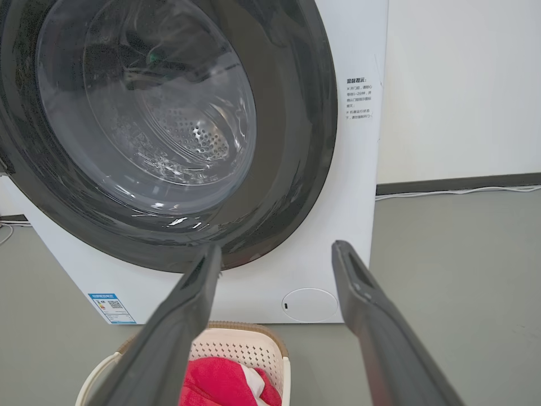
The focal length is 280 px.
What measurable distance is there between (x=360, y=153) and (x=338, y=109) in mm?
61

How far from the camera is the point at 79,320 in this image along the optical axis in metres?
0.667

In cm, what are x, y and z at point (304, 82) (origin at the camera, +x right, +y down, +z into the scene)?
(3.4, -12.0, 27.3)

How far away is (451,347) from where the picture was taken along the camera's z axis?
506mm

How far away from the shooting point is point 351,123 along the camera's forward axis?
306mm

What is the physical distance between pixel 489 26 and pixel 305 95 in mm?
576

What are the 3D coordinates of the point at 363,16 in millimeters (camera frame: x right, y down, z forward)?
(86, -171, 247)

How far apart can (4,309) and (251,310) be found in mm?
726

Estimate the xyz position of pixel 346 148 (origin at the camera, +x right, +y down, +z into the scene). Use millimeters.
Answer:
(90, -64, 326)

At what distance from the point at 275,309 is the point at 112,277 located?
0.331 m

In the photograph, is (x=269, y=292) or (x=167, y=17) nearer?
(x=167, y=17)

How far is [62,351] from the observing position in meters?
0.600

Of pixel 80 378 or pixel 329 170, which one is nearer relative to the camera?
pixel 329 170

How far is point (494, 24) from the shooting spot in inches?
21.81

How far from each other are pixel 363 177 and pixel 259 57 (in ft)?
0.613

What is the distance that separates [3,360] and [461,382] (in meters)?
0.952

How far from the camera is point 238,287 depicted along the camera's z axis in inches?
20.68

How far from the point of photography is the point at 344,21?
0.251 m

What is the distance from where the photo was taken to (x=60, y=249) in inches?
20.01

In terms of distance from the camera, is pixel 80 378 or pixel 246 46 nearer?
pixel 246 46

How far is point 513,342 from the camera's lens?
49.5cm
